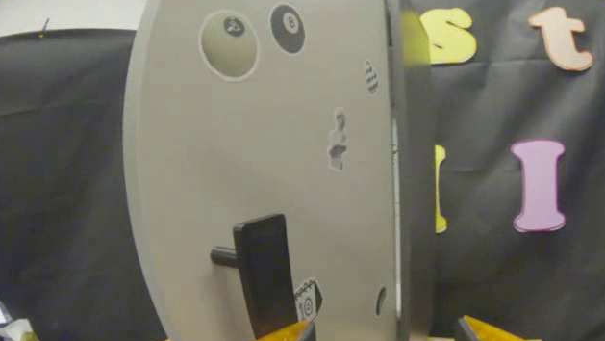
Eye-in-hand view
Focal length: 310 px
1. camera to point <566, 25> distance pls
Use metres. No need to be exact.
0.62 metres
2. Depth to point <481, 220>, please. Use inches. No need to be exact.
31 inches
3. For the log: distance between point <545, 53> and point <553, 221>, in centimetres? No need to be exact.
61 centimetres
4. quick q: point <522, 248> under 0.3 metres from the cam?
Nope
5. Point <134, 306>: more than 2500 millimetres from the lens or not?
Nope
